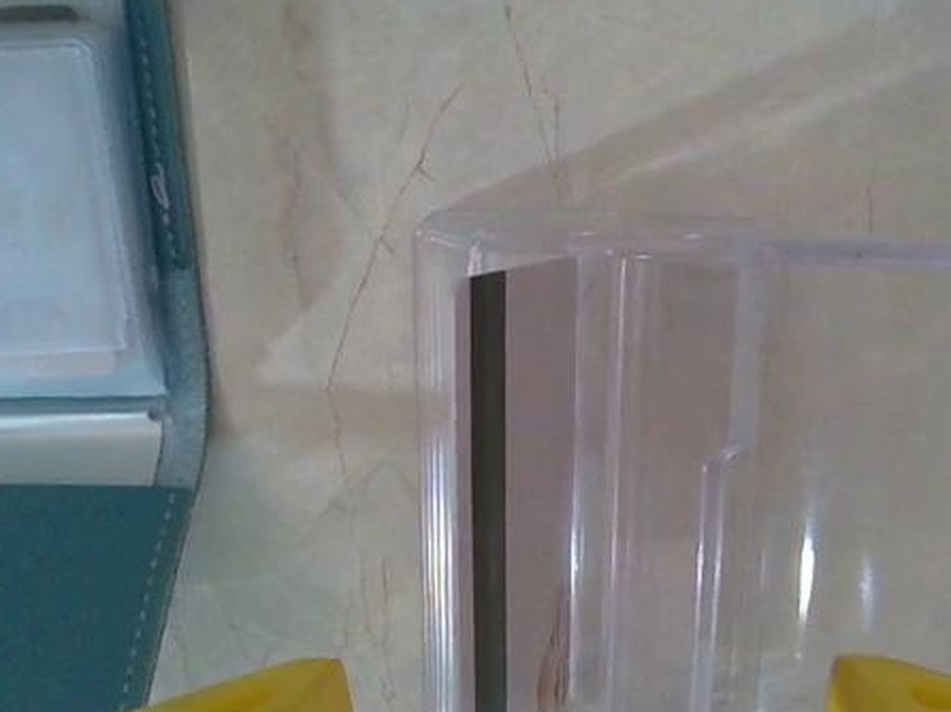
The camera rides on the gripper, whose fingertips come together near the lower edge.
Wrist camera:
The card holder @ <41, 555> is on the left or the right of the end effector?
Left.
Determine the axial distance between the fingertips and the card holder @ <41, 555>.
~0.050m.
